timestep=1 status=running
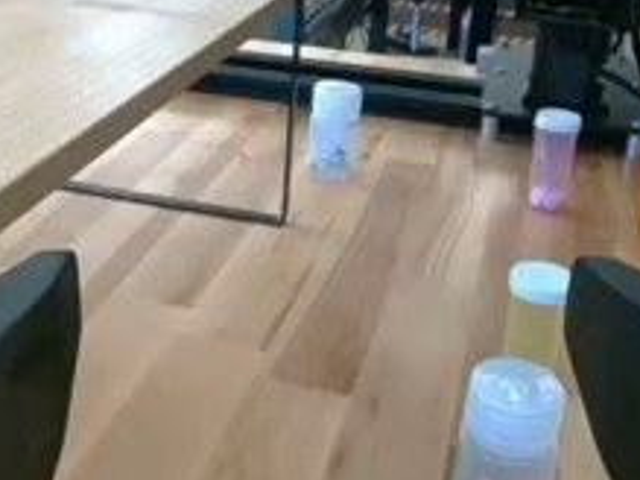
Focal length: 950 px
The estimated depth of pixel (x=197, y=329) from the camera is 46.1 cm.
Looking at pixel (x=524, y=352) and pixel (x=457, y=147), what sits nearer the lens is pixel (x=524, y=352).
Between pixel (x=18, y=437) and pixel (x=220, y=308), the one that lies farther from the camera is pixel (x=220, y=308).
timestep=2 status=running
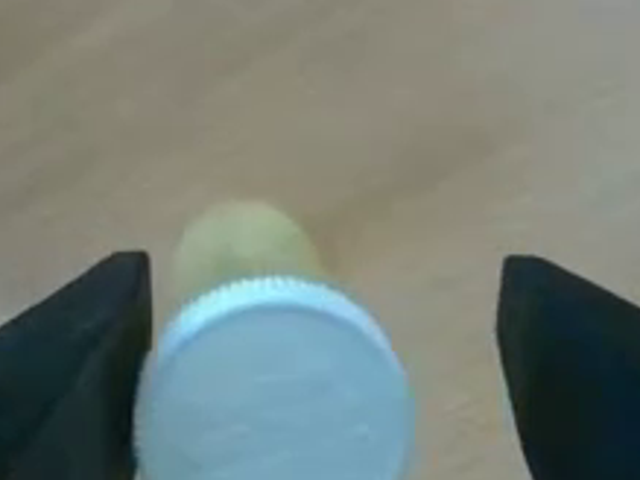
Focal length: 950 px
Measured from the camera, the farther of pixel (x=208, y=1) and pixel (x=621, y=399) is pixel (x=208, y=1).
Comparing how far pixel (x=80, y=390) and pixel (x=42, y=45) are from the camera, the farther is pixel (x=42, y=45).
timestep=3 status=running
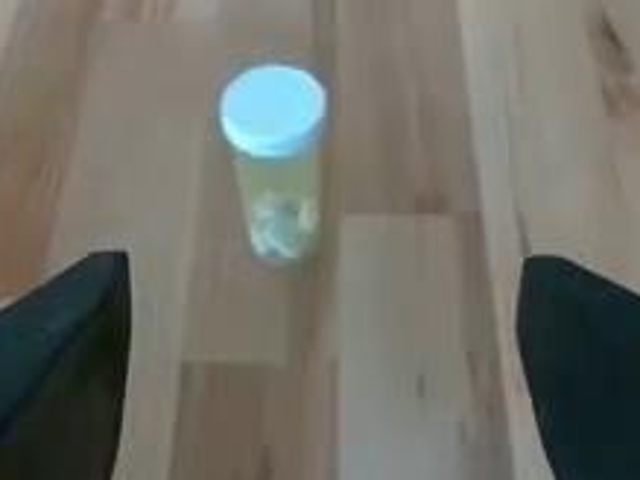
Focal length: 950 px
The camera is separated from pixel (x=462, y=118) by 31.6 cm.
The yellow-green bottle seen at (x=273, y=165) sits 24.4 cm from the camera.
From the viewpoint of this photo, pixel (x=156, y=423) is 25.9 cm away.
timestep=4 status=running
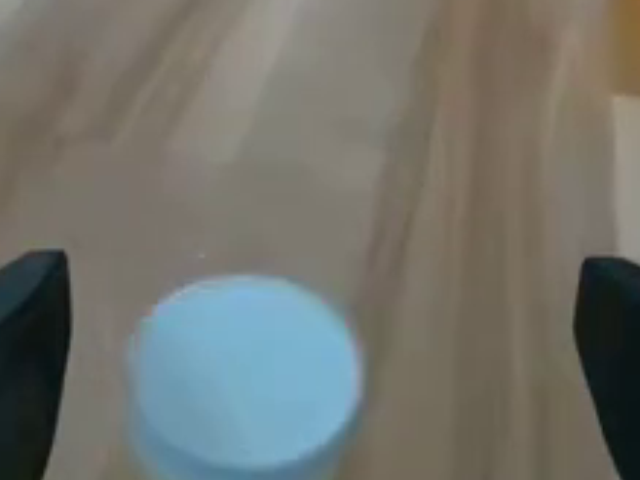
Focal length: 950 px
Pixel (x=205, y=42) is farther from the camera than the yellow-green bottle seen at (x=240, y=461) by 15.2 cm.
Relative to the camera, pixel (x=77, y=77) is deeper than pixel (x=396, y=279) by 3.9 cm.
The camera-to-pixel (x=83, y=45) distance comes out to 24.9 cm.
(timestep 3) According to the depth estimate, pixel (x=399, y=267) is 28.4 cm from the camera.
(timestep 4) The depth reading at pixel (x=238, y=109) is 23.5 cm.
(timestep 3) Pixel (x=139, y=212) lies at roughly 29.7 cm from the camera.
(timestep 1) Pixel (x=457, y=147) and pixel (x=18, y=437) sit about 64.4 cm from each other.
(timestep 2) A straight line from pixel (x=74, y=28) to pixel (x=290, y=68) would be 3.3 cm long.
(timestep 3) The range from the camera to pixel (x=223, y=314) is 27.6 cm.
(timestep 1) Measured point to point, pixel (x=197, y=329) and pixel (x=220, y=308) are 2.2 cm apart.
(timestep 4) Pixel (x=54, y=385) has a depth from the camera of 9.9 cm.
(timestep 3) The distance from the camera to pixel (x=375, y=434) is 25.6 cm.
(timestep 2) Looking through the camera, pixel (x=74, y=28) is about 13.8 cm away.
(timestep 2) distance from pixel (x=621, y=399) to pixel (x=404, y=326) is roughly 7.1 cm
